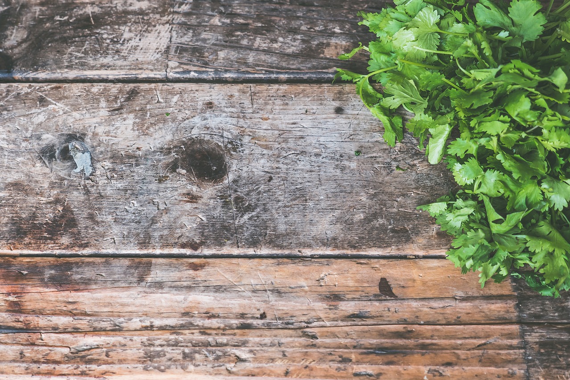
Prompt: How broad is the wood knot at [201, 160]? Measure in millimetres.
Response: Somewhere near 28 mm.

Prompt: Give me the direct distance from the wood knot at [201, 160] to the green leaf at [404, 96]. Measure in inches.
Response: That's roughly 5.6 in.

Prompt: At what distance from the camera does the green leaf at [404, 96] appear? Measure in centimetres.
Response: About 28.4 cm.

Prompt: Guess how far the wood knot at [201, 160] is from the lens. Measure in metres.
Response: Somewhere near 0.314 m.

